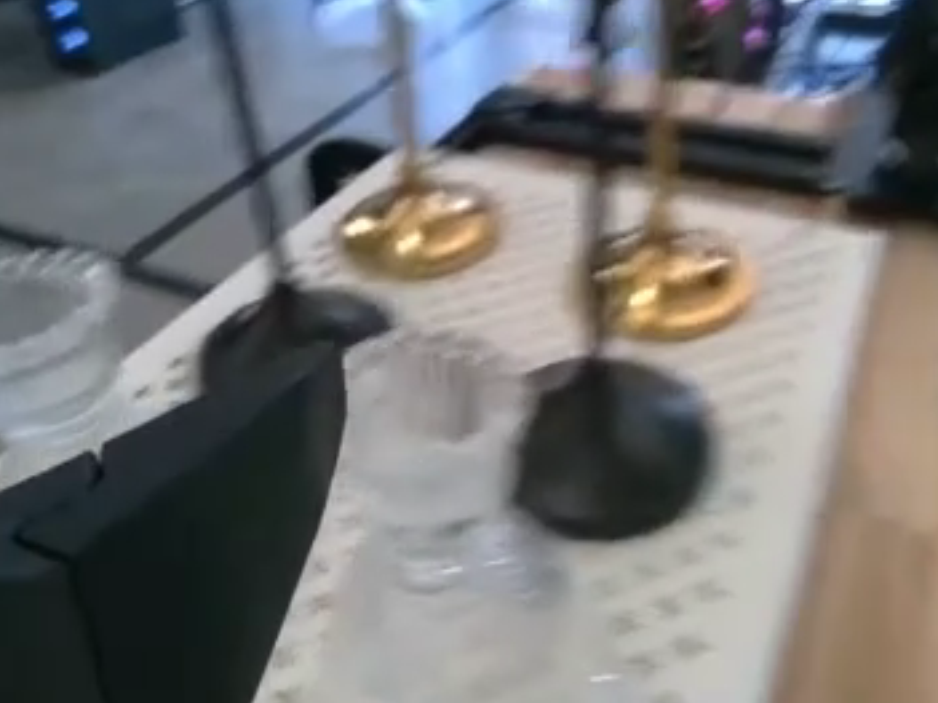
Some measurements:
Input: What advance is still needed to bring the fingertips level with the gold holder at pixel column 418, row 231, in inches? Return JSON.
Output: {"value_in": 9.2}
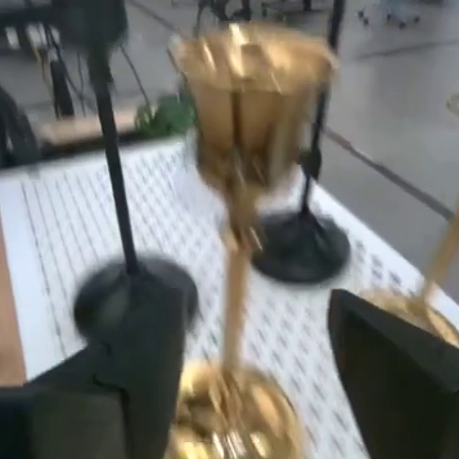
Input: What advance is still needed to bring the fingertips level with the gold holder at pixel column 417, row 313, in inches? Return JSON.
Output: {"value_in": 3.3}
